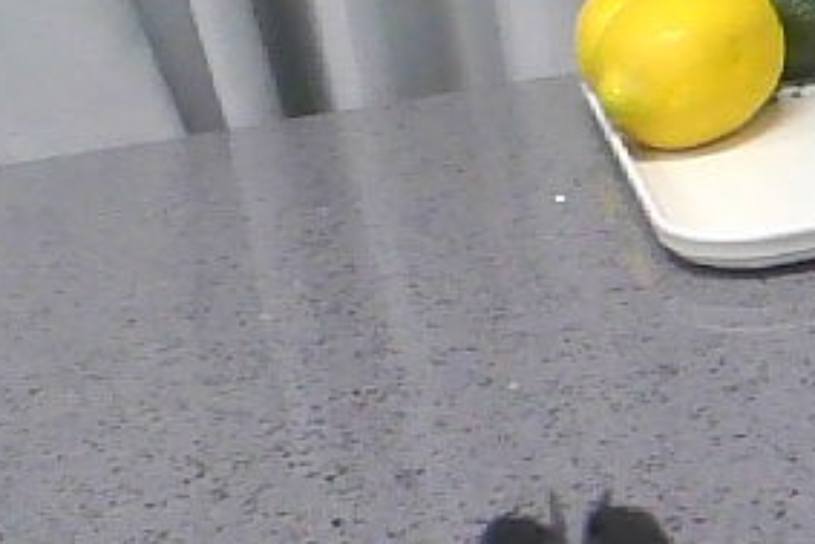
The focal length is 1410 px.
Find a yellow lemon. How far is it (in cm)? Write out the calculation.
Location: (689, 53)
Endpoints: (601, 96), (777, 26)
Size in pixels = sqrt((777 - 601)^2 + (96 - 26)^2) = 189 px
Physical size ≈ 7.4 cm
Distance = focal length * physical size / size in pixels = 1410 * 7.4 / 189 = 55.2 cm
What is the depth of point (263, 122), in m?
0.721
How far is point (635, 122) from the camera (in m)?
0.536
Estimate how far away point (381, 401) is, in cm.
38.6
